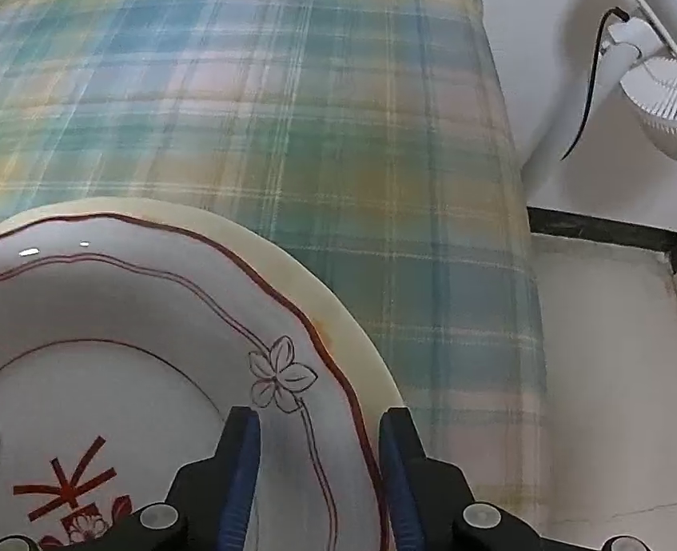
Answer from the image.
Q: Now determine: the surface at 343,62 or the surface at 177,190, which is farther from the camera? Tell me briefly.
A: The surface at 343,62.
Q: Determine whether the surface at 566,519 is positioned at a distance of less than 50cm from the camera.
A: no
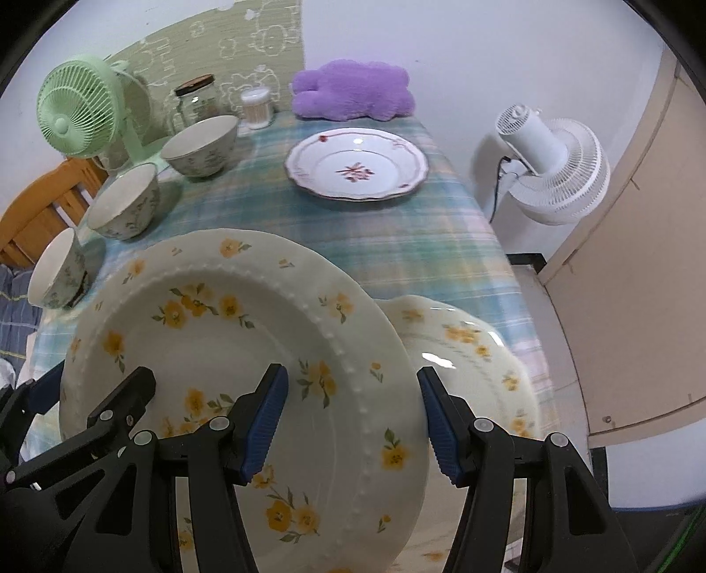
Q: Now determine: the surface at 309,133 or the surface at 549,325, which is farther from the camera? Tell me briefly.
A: The surface at 549,325.
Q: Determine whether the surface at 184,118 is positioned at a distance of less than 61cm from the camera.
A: yes
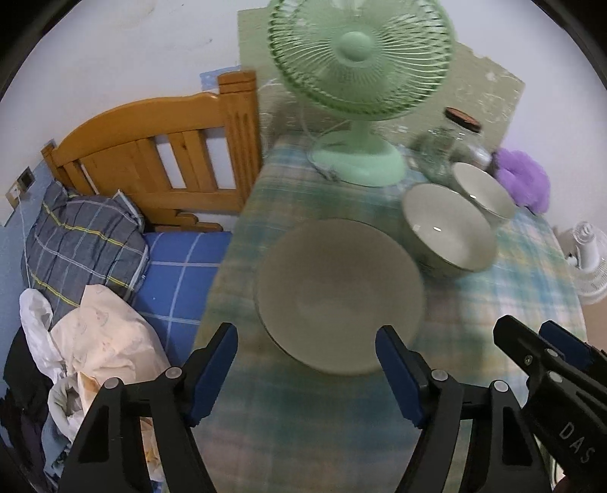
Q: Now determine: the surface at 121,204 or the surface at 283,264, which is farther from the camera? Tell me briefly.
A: The surface at 121,204.
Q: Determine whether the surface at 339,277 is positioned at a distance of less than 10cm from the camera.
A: no
